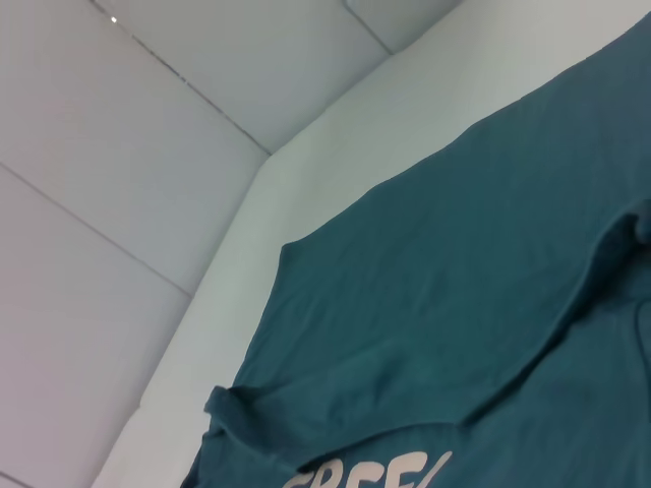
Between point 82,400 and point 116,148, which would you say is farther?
point 116,148

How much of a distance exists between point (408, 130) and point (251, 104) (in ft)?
1.952

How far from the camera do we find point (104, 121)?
3.825 ft

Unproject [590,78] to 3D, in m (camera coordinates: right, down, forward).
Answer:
(0.220, -0.142, 0.529)

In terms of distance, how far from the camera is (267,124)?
4.383 feet

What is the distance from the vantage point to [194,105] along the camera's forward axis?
52.02 inches

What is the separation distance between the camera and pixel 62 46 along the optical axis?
1163 mm

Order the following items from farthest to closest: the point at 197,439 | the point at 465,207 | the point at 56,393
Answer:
the point at 56,393
the point at 197,439
the point at 465,207

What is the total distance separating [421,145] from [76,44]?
0.792 metres

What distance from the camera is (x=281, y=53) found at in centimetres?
118.5

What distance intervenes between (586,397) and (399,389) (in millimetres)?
158

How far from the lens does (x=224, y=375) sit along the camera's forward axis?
753 mm

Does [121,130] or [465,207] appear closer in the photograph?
[465,207]

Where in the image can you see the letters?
[376, 476]

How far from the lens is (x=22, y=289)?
3.141ft

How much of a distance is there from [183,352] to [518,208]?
622mm

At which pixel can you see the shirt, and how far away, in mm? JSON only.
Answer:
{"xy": [458, 276], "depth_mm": 492}

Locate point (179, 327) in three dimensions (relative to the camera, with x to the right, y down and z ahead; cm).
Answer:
(-26.0, 14.1, 105.7)

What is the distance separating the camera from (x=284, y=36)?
3.790 ft
